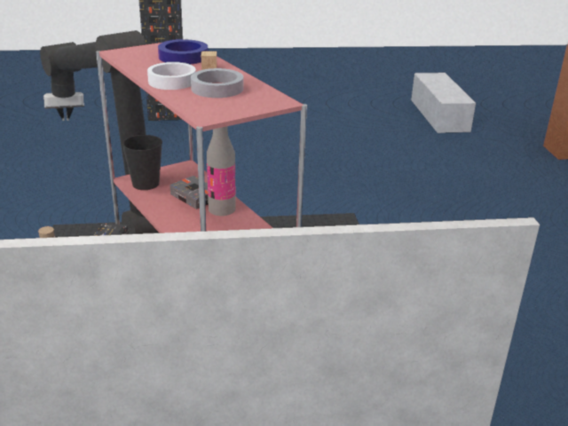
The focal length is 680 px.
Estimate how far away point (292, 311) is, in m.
1.015
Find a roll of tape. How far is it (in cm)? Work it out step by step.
Pixel: (216, 77)
Opposite edges: (191, 83), (242, 83)
Apparent size = 242 - 191 = 51 px
True size: about 9.5 cm
Distance = focal length * true size / apparent size = 680 * 9.5 / 51 = 126.7 cm
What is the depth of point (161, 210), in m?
1.496
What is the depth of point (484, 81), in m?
5.280
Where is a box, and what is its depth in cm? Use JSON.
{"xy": [188, 192], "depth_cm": 151.7}
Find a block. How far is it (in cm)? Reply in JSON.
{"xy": [209, 59], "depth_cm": 137.0}
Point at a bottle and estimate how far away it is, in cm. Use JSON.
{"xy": [221, 173], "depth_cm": 143.1}
